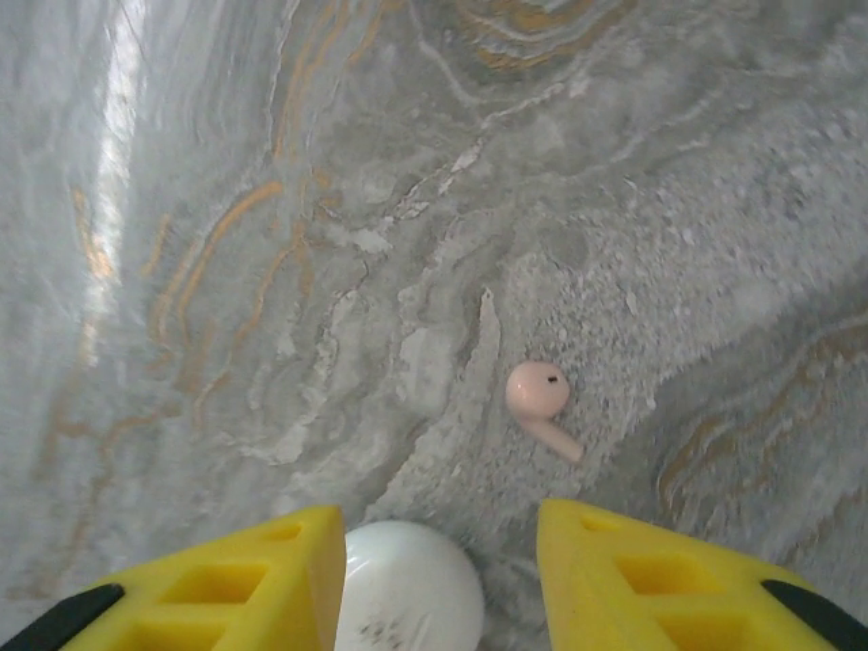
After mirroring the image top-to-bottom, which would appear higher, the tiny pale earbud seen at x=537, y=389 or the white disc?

The white disc.

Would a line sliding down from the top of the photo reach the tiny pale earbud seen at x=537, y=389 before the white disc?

Yes.

